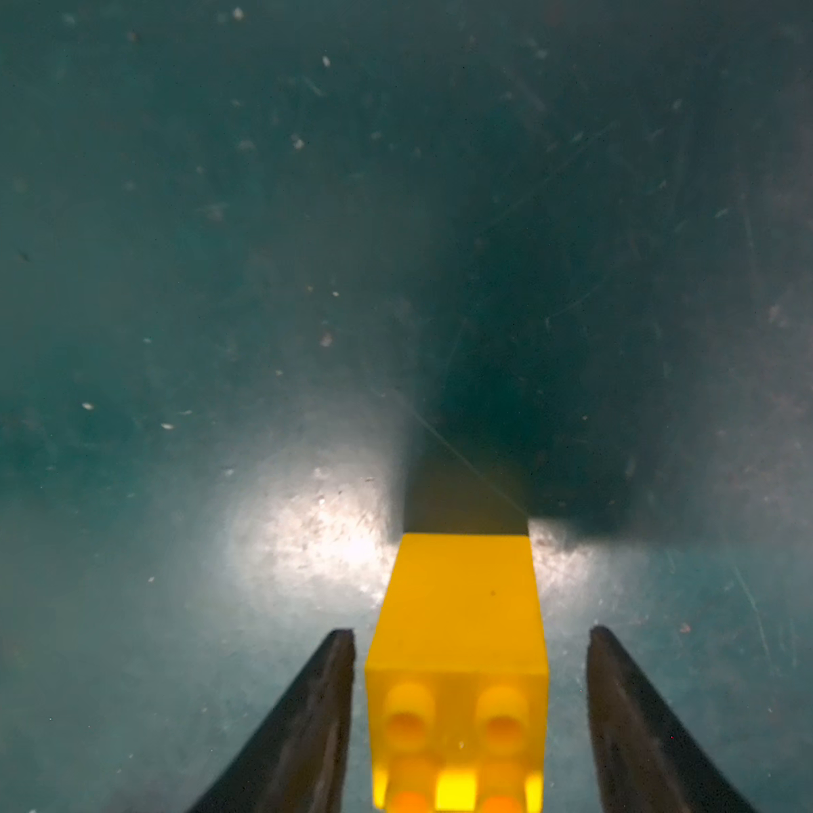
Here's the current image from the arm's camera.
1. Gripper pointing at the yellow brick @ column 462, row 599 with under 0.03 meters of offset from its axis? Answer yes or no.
Yes.
